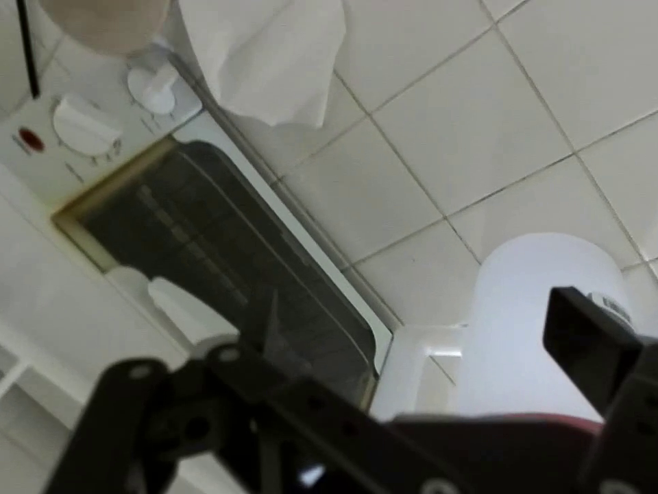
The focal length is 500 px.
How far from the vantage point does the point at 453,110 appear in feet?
1.261

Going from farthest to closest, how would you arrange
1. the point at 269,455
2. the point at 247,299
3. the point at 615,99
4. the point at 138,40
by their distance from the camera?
the point at 247,299 > the point at 138,40 > the point at 615,99 > the point at 269,455

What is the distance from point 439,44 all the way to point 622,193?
0.575 feet

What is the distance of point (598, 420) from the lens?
10.38 inches

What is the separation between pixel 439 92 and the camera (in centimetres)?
38.0

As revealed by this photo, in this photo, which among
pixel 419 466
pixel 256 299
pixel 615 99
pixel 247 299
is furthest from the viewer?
pixel 247 299

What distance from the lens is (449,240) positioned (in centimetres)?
45.1

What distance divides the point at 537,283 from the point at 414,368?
0.111 metres

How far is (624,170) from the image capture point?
0.369 meters

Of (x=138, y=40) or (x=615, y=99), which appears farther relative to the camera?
(x=138, y=40)

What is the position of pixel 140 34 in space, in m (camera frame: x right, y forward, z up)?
(-0.142, 0.376, 0.160)

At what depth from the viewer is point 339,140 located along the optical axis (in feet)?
1.412

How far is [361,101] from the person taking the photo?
40.3 cm

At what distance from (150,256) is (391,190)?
0.208m

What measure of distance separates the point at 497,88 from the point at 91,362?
0.365m

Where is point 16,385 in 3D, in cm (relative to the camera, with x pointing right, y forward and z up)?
(-30.0, 47.5, -13.3)

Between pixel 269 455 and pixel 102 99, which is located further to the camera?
pixel 102 99

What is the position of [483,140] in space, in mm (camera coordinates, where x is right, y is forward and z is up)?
(119, 390, 82)

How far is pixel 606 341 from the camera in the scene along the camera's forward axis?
0.423ft

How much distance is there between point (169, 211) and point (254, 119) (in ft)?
0.369

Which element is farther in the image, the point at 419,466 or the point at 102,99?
the point at 102,99

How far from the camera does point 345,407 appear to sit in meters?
0.091

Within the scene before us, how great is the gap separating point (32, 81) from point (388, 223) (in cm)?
38.5
